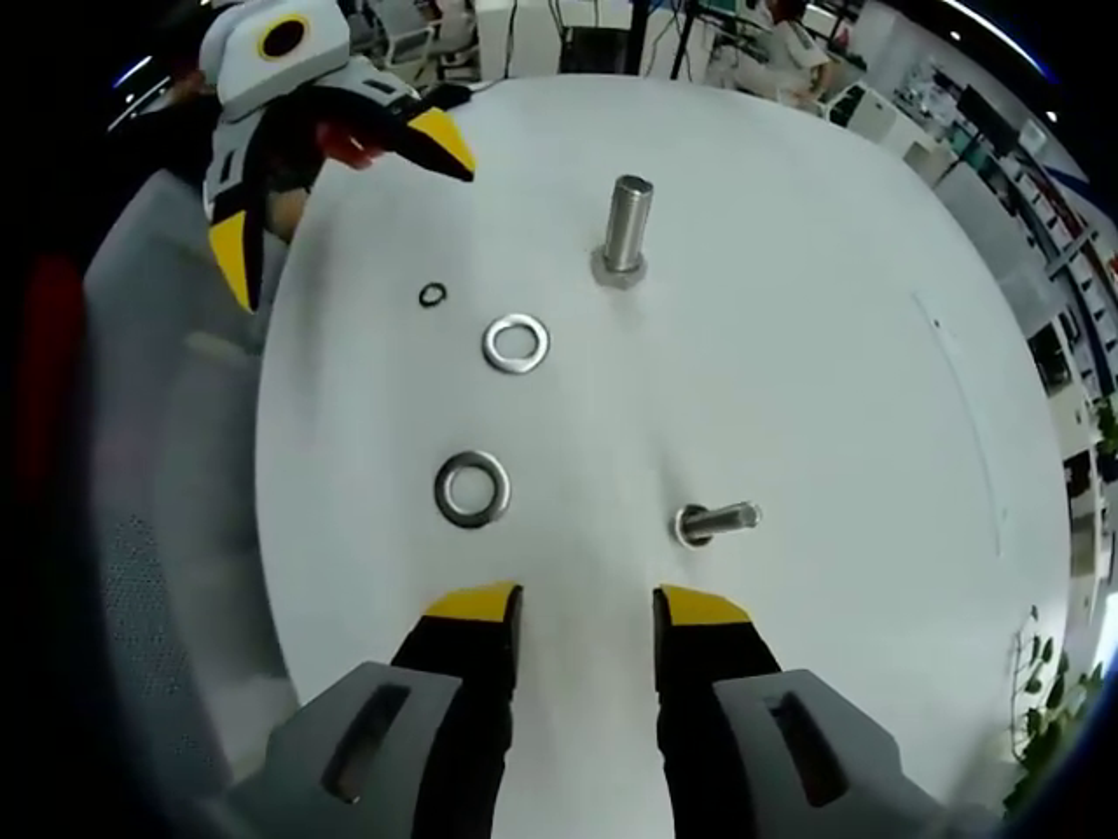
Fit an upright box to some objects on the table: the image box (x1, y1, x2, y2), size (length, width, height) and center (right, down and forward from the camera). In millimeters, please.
1. silver metal bolt: [673, 502, 762, 549], [19, 15, 60], [61, 41, 132] mm
2. silver metal bolt: [592, 175, 653, 288], [28, 22, 66], [35, -95, 177] mm

